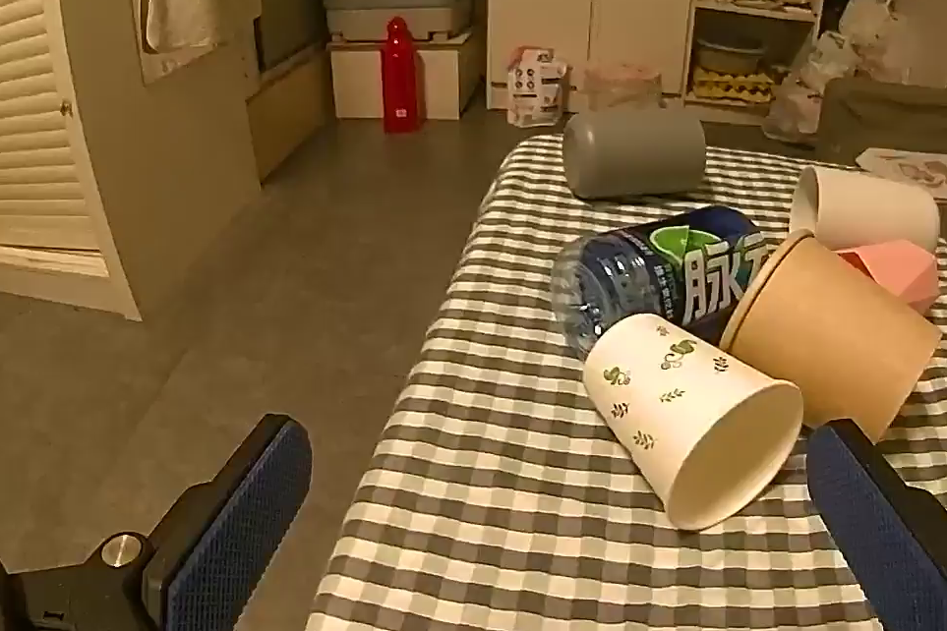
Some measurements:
Prompt: Not the length, the width: how wide is the white cup seen at x=707, y=427? Round it. Answer in a sentence.
Response: The width of the white cup seen at x=707, y=427 is 2 in.

Prompt: In terms of depth, which comes first from the camera: the brown paper cup seen at x=816, y=324 or the red bottle? Answer in a sentence.
Response: Weighing the brown paper cup seen at x=816, y=324 against the red bottle for camera distance, the nearer is the brown paper cup.

